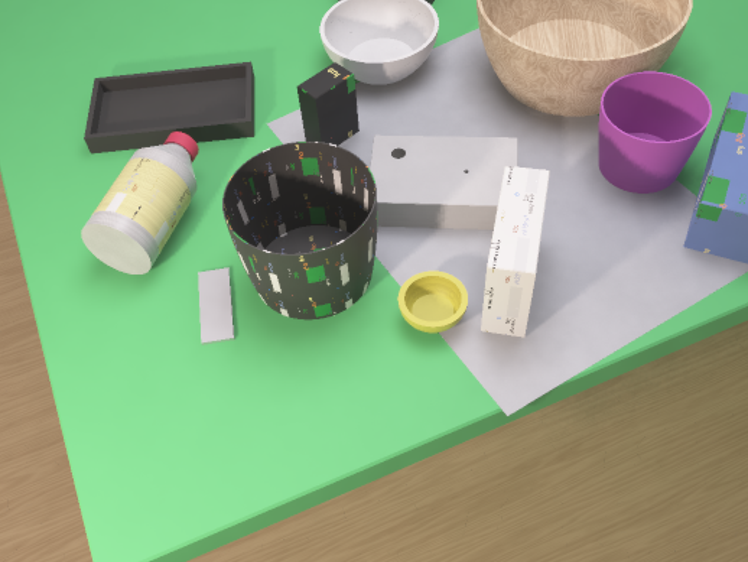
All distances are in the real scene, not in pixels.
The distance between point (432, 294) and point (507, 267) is 3.9 in.
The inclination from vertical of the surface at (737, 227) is 0°.
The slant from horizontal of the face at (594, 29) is 2°.
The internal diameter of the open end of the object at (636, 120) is 3.4 in.
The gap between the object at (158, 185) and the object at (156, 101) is 1.2 in.
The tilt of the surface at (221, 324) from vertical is 90°.
